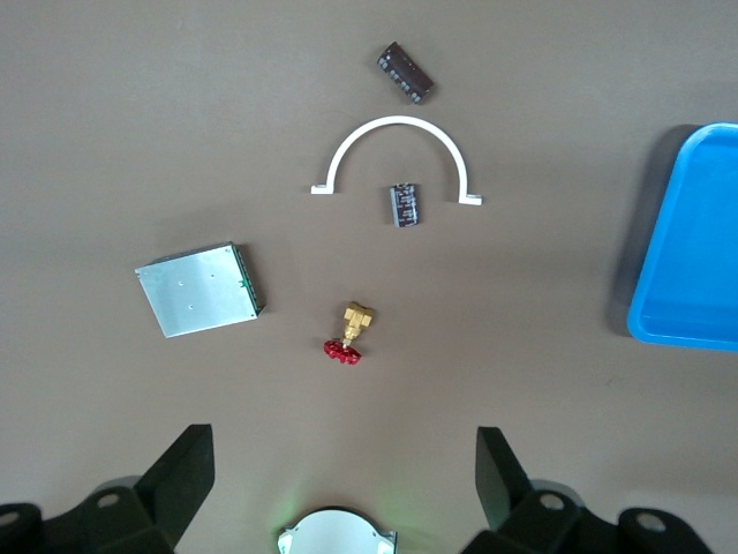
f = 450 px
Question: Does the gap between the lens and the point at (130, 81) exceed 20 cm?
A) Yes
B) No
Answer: A) Yes

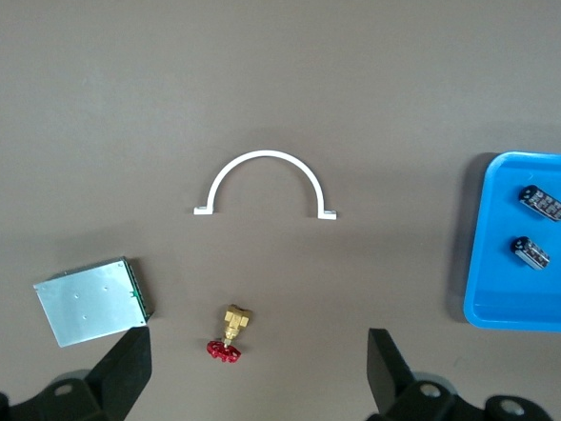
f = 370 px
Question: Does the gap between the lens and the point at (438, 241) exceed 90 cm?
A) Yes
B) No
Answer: B) No

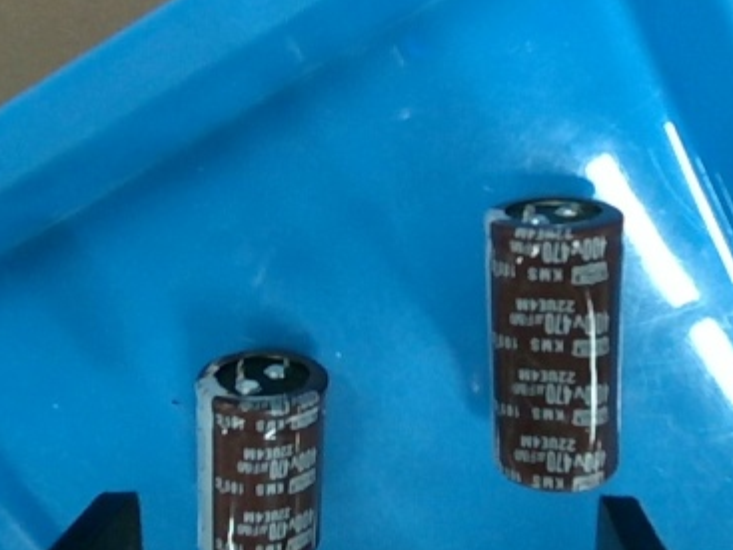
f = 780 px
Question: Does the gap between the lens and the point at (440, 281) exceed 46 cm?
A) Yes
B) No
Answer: B) No

